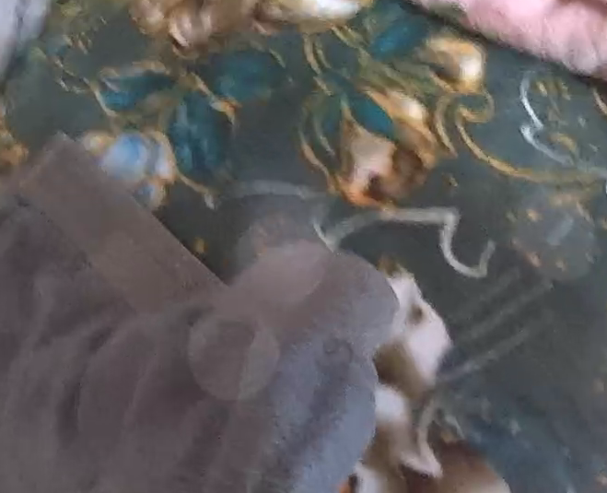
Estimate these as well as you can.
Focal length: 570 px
* **the point at [4, 453] depth (from camera) (centimetres):** 20.5
* **less depth (the point at [89, 175] vs the point at [115, 96]):** point at [89, 175]
* **measured depth of the point at [484, 112] (centimetres):** 24.5
* **the point at [307, 65] camera depth (centimetres):** 28.2
* **the point at [367, 215] to the point at [307, 65] straight line (centimetres):** 9.0
* **the point at [367, 215] camera depth (centimetres):** 24.5
* **the point at [389, 19] depth estimate (centimetres):** 27.8
